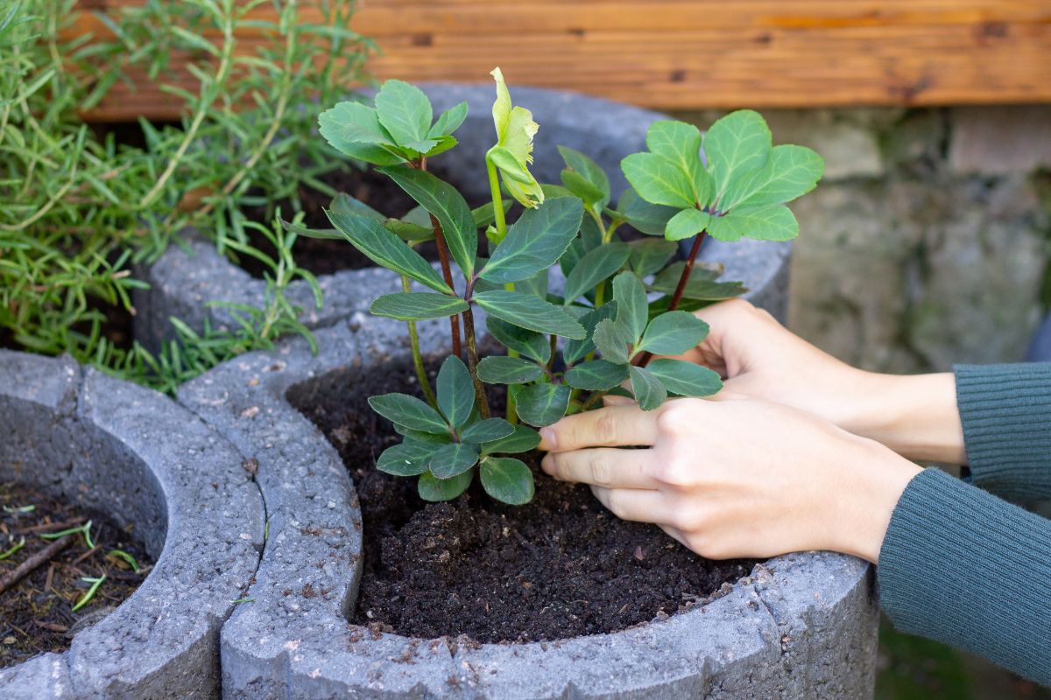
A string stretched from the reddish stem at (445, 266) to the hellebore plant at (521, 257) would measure 44 millimetres.
